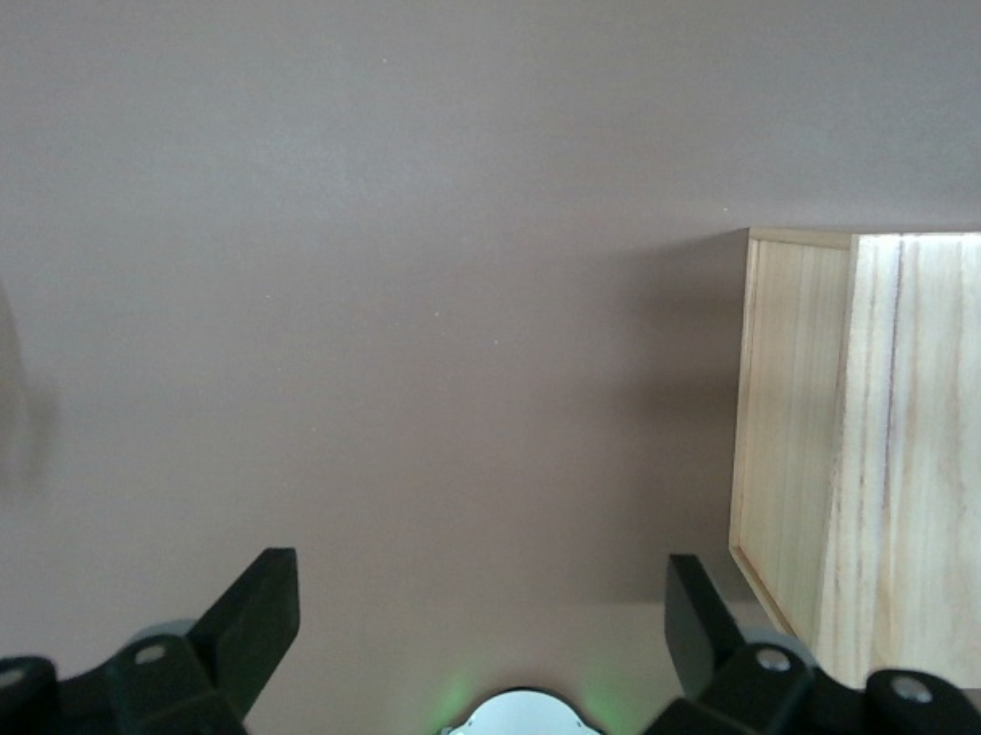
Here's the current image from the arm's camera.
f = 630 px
the box at 905,462 L/R of the fingertips - Right
forward gripper travel left to the box at 905,462 - 27.0 centimeters
